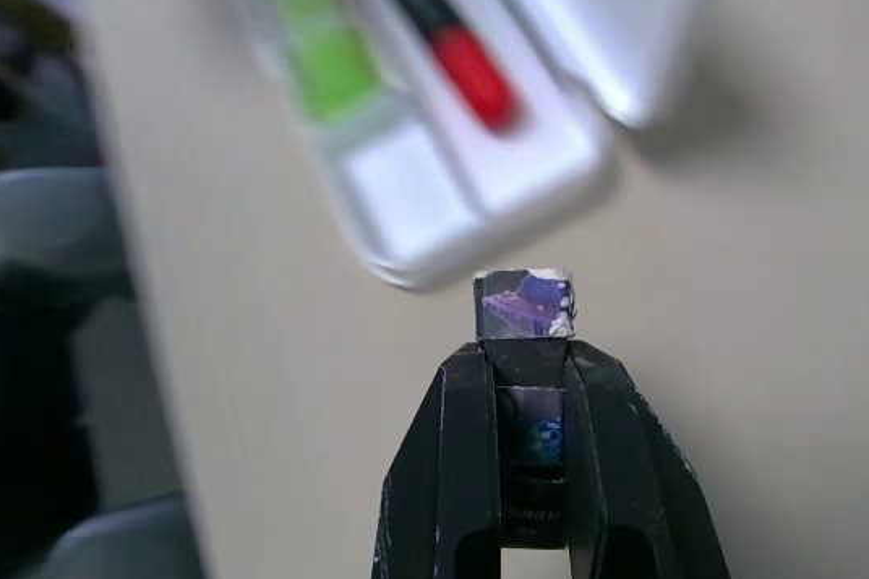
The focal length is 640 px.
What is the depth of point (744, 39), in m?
0.21
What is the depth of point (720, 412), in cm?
17.9
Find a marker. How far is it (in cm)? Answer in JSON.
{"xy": [464, 60], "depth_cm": 21.1}
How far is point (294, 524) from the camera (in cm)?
19.1
